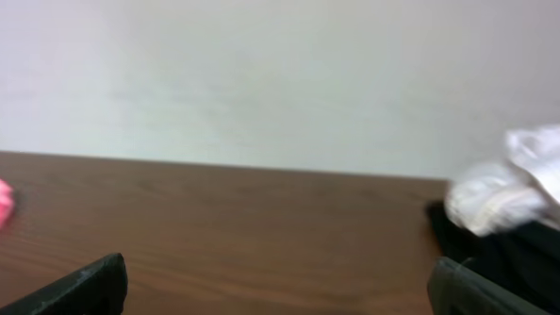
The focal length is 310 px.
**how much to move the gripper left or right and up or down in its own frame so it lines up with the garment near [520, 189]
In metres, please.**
The gripper should go 0.228 metres to the right and 0.065 metres down.

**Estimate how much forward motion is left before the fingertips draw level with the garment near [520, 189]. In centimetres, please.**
Around 18.2 centimetres forward.

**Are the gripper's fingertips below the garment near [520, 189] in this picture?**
Yes.

